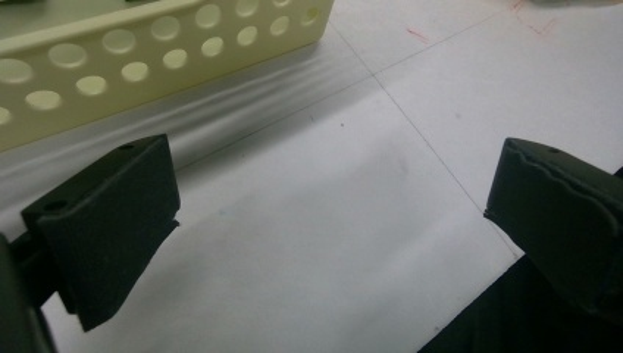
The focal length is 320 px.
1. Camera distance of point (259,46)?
5.6 in
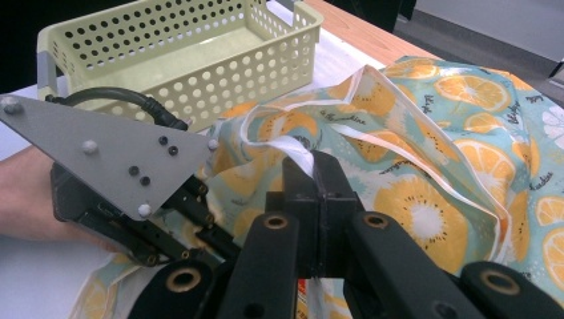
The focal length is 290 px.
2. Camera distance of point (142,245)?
7.2 in
